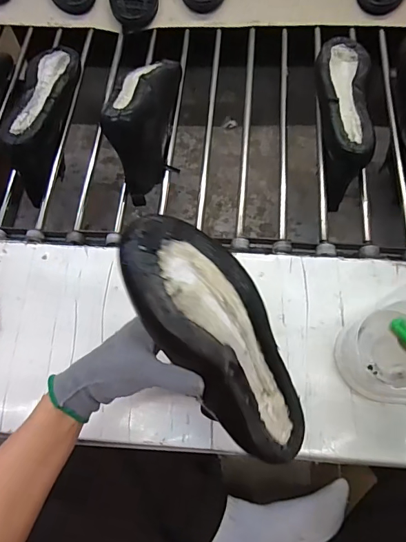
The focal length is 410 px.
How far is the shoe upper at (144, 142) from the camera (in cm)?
60.9
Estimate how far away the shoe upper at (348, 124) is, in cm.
61.7
